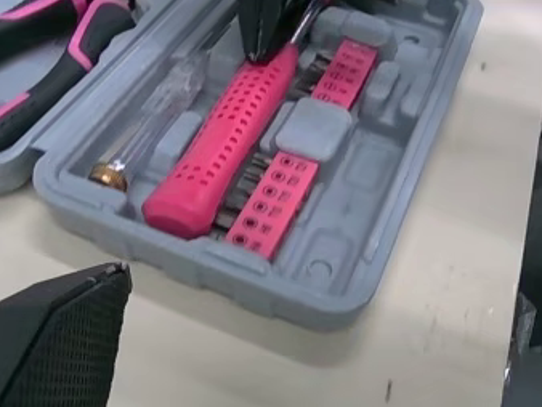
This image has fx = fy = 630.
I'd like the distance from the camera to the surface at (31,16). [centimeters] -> 26.6 centimeters
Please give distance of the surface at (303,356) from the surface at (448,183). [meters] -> 0.093 meters
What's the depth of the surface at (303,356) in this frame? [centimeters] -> 19.0 centimeters
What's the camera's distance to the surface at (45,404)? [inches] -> 2.8 inches
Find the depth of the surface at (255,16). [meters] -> 0.245 meters
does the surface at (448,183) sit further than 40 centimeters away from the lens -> no
